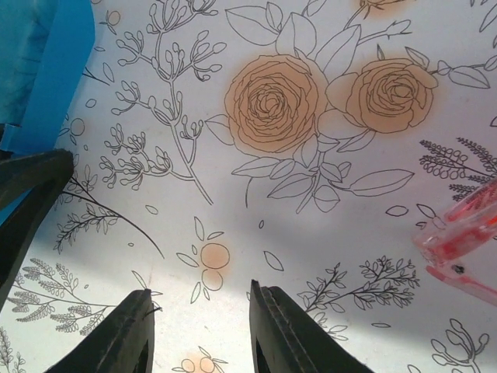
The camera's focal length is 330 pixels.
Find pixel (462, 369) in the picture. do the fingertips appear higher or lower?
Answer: higher
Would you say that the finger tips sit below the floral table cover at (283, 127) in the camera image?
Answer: yes
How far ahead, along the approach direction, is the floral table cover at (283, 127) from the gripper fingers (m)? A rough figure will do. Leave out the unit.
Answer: 0.06
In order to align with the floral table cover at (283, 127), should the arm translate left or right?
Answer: right
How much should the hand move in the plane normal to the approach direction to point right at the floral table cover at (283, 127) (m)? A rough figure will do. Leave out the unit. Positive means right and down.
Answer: [0.03, -0.04]
